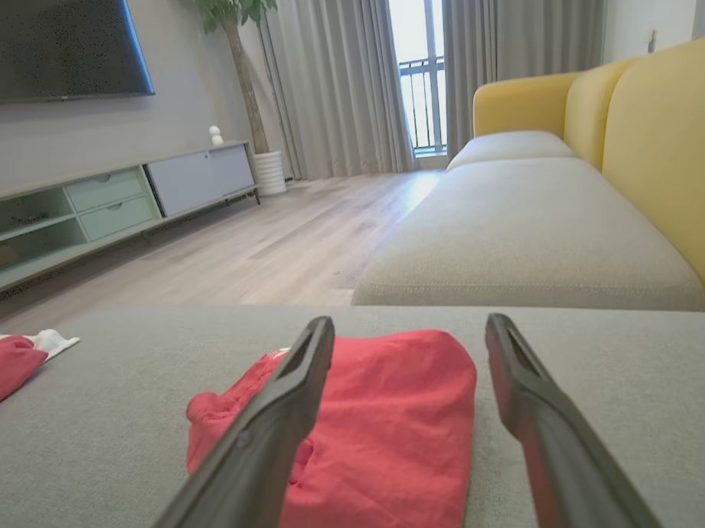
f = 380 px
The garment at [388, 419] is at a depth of 0.2 m.
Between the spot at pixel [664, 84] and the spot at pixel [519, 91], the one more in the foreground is the spot at pixel [664, 84].
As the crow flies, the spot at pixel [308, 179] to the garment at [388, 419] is 4.1 m.
